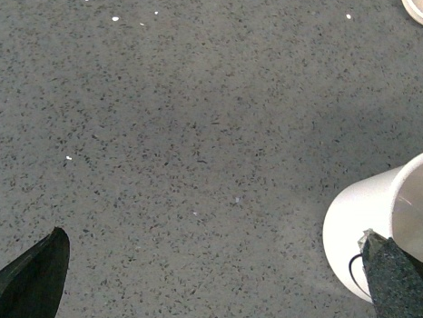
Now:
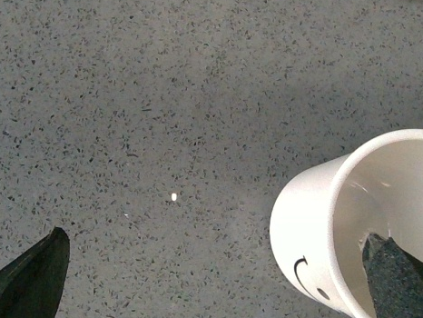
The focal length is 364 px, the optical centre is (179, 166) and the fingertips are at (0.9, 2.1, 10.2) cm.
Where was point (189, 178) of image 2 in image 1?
[251, 184]
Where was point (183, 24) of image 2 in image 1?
[248, 52]
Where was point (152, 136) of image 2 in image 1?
[219, 146]
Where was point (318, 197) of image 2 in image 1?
[374, 199]
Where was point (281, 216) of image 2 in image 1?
[335, 221]
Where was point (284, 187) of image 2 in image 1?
[336, 197]
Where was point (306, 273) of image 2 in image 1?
[360, 270]
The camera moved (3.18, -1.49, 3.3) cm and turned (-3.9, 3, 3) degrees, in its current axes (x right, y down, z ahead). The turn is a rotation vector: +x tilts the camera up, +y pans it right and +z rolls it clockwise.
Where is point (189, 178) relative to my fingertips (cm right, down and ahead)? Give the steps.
Same point in image 1: (251, 184)
Lens distortion: small
With the camera's turn undone = (251, 184) rotated by (3.9, -3, -3) degrees = (232, 156)
Parallax in x = 232 - 189 = 43 px
Pixels from centre = 232 - 179 = 53 px
Depth = (focal length * move right - pixels from centre * move ahead) / parallax = (364 * 3.18 - 53 * 3.3) / 43 = (1157.52 - 174.9) / 43 = 982.62 / 43 = 22.9 cm
Right of the camera = (x - centre x) * depth / focal length = (189 - 179) * 22.9 / 364 = 0.6 cm
Down from the camera = (y - centre y) * depth / focal length = (178 - 166) * 22.9 / 364 = 0.8 cm
From the fingertips = (right, down, depth) - fingertips = (0.6, 0.8, 22.9) - (0.9, 2.1, 10.2) = (-0.3, -1.3, 12.7) cm
Is that point where the fingertips would close? no
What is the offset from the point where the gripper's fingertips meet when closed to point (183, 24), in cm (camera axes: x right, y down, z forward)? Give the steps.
Same point in image 1: (248, 52)
Lens distortion: small
With the camera's turn undone = (248, 52) rotated by (3.9, -3, -3) degrees = (223, 22)
Parallax in x = 223 - 183 = 40 px
Pixels from centre = 223 - 179 = 44 px
Depth = (focal length * move right - pixels from centre * move ahead) / parallax = (364 * 3.18 - 44 * 3.3) / 40 = (1157.52 - 145.2) / 40 = 1012.32 / 40 = 25.3 cm
Right of the camera = (x - centre x) * depth / focal length = (183 - 179) * 25.3 / 364 = 0.3 cm
Down from the camera = (y - centre y) * depth / focal length = (24 - 166) * 25.3 / 364 = -9.9 cm
From the fingertips = (right, down, depth) - fingertips = (0.3, -9.9, 25.3) - (0.9, 2.1, 10.2) = (-0.6, -12.0, 15.1) cm
Is that point where the fingertips would close? no
